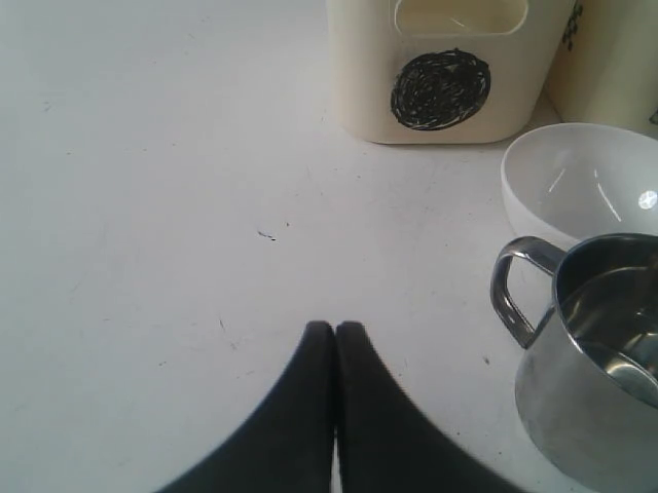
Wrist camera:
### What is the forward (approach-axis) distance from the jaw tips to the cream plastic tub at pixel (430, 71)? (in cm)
25.1 centimeters

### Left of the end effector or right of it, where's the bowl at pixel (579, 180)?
right

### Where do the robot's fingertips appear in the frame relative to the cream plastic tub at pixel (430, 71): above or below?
below

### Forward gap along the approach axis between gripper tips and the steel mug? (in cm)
4.2 centimeters

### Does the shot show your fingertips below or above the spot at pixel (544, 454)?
above

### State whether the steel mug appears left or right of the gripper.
right

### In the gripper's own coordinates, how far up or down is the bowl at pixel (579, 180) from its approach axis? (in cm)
down by 2.2 centimeters

